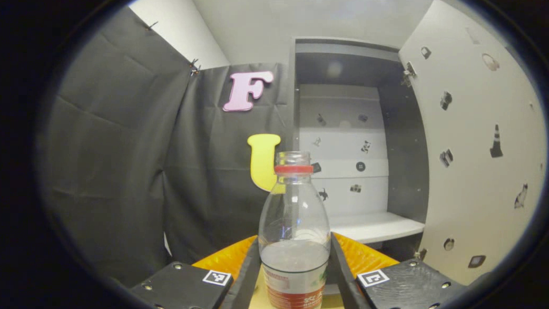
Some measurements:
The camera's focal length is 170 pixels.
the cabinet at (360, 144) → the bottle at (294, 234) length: 0.569 m
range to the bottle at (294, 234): 0.099 m
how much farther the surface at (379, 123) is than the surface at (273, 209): 0.458 m
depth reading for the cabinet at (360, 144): 0.568 m
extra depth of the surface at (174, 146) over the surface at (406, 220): 0.495 m
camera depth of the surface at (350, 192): 0.535 m
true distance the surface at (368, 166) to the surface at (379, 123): 0.213 m
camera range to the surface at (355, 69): 0.481 m
